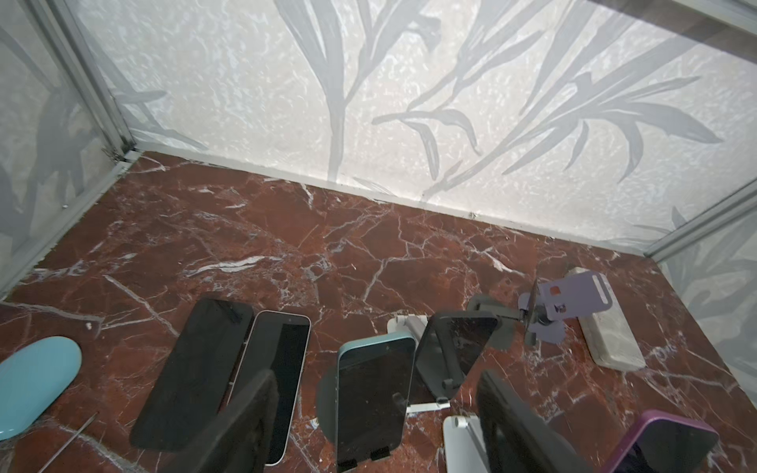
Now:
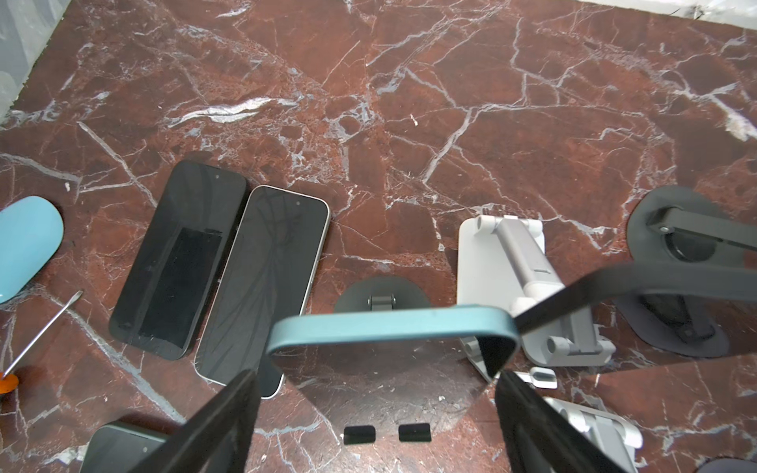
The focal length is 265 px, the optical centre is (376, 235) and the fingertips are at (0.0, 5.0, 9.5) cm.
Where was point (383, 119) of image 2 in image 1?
[336, 267]
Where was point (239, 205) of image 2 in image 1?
[247, 326]
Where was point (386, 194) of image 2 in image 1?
[343, 309]
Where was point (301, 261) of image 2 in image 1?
[293, 360]
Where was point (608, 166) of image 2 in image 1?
[451, 286]
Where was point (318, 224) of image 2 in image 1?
[304, 331]
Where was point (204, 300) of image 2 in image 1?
[219, 401]
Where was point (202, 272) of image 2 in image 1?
[219, 378]
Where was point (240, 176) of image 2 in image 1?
[247, 306]
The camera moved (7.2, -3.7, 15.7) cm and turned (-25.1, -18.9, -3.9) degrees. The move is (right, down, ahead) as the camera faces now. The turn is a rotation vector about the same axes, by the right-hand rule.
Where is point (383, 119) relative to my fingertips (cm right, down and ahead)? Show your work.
Match in image 1: (336, 267)
Lens distortion: small
Corrected for the turn = (336, 267) rotated by (25.1, 18.9, 3.9) degrees = (428, 147)
Parallax in x = 428 - 383 = 45 px
Pixels from centre = 428 - 376 = 52 px
Depth = (focal length * move right - pixels from centre * move ahead) / parallax = (265 * 7.2 - 52 * 15.7) / 45 = (1908 - 816.4) / 45 = 1091.6 / 45 = 24.3 cm
Right of the camera: about 0.7 cm
Down from the camera: about -9.9 cm
From the fingertips = (right, down, depth) - fingertips = (0.7, -9.9, 24.3) - (0.0, 5.0, 9.5) = (0.7, -14.9, 14.8) cm
Between the fingers? no
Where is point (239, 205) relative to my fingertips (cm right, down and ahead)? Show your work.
Match in image 1: (247, 326)
Lens distortion: small
Corrected for the turn = (247, 326) rotated by (25.1, 18.9, 3.9) degrees = (346, 198)
Parallax in x = 346 - 239 = 107 px
Pixels from centre = 346 - 376 = -30 px
Depth = (focal length * move right - pixels from centre * move ahead) / parallax = (265 * 7.2 - (-30) * 15.7) / 107 = (1908 - (-471)) / 107 = 2379 / 107 = 22.2 cm
Right of the camera: about -11.5 cm
Down from the camera: about -2.3 cm
From the fingertips = (right, down, depth) - fingertips = (-11.5, -2.3, 22.2) - (0.0, 5.0, 9.5) = (-11.5, -7.3, 12.7) cm
Between the fingers? no
